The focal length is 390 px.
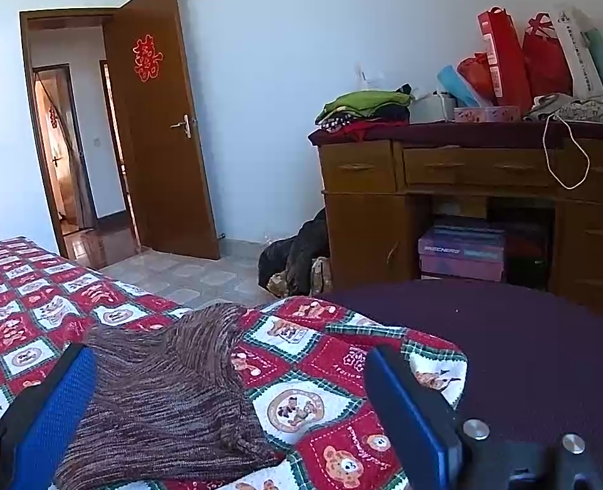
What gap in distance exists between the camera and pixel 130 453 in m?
0.249

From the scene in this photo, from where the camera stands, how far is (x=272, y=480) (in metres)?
0.238

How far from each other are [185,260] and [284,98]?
1.373 meters

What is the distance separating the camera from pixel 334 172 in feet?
4.323

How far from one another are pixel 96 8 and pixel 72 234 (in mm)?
2419

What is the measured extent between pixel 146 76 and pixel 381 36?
1.770 m

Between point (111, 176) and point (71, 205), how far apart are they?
60.6 cm

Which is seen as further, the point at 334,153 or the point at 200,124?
the point at 200,124

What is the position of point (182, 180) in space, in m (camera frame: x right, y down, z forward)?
(-0.808, -0.445, 2.536)

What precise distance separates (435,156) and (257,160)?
1.295m

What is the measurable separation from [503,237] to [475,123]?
0.398m

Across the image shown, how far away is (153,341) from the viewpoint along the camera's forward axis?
1.380 ft

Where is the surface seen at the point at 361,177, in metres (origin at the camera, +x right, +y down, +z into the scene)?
(0.205, -0.221, 1.266)

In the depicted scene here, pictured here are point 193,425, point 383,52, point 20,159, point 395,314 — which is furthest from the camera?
point 20,159

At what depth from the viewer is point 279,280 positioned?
5.466ft

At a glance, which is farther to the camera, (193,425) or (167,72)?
(167,72)

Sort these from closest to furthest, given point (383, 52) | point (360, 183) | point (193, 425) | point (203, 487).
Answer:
point (203, 487)
point (193, 425)
point (360, 183)
point (383, 52)

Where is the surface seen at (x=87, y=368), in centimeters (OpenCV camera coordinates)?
(-6.4, 3.9, 10.0)

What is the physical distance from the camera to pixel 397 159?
118.5cm

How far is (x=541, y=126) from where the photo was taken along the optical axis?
0.869 m

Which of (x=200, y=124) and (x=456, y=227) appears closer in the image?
(x=456, y=227)

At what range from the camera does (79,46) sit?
356.4cm

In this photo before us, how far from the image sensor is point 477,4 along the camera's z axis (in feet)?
3.933
